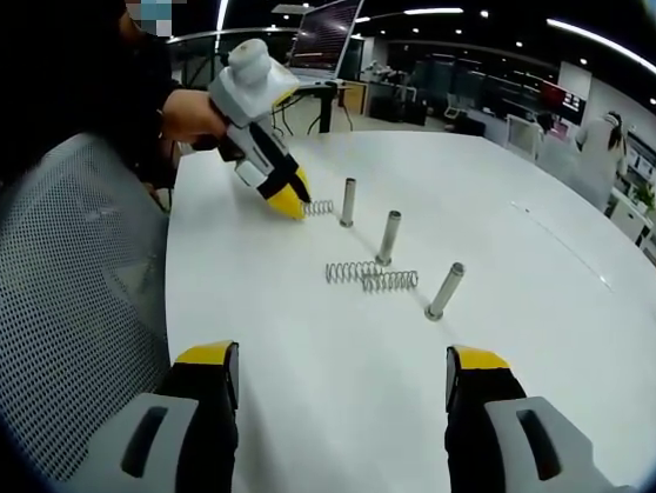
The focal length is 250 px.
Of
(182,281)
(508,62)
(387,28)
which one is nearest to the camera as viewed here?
(182,281)

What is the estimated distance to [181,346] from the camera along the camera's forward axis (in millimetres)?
163

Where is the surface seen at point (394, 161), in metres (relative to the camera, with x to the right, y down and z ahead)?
(0.138, -0.176, 0.485)

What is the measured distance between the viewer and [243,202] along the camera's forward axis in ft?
1.080

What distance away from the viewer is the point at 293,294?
0.703 ft

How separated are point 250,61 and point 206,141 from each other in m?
0.123

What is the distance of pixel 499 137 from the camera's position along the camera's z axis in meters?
3.174

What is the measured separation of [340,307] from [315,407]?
0.088m

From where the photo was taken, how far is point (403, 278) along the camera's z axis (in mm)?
235

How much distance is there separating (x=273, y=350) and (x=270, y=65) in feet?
0.786

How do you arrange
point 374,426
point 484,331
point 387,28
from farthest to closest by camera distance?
1. point 387,28
2. point 484,331
3. point 374,426

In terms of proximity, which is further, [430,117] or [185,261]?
[430,117]

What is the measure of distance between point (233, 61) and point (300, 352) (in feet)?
0.814

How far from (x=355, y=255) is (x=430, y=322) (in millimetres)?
103

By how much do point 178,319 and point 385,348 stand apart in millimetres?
174

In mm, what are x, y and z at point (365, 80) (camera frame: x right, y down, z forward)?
(703, -3266, 4094)

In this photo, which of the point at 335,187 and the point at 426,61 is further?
the point at 426,61

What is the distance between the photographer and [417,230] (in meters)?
0.301

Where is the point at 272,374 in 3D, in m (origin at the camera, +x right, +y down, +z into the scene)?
(-0.040, 0.090, 0.156)

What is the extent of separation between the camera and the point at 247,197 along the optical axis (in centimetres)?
34.3

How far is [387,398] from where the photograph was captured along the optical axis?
0.476 feet

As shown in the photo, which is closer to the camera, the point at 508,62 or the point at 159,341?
the point at 159,341

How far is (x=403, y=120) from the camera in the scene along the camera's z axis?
415.1 cm
